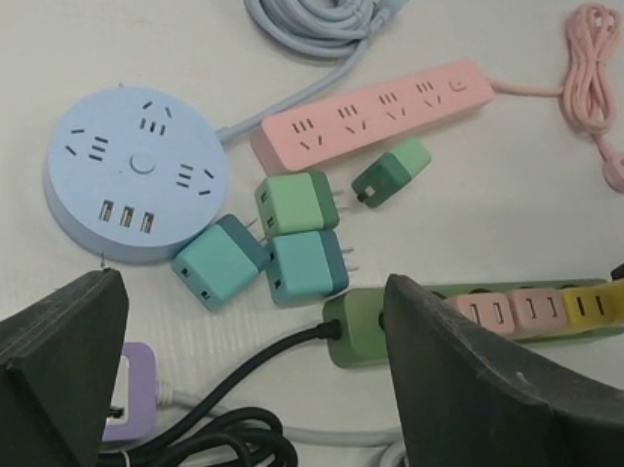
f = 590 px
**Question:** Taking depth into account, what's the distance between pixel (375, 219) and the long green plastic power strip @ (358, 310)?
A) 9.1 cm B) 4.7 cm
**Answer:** A

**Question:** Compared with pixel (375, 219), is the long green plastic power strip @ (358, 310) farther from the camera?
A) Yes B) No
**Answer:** B

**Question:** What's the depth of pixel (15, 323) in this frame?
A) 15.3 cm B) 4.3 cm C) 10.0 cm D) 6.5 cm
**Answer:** C

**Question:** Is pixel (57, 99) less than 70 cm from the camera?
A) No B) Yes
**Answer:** B

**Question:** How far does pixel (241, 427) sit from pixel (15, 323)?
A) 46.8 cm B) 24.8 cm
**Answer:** B

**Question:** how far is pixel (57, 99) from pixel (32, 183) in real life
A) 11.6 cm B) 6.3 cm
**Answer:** B

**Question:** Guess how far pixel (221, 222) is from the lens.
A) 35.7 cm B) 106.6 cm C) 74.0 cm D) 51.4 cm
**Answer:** A

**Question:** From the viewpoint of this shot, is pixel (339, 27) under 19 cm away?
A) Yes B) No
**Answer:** B

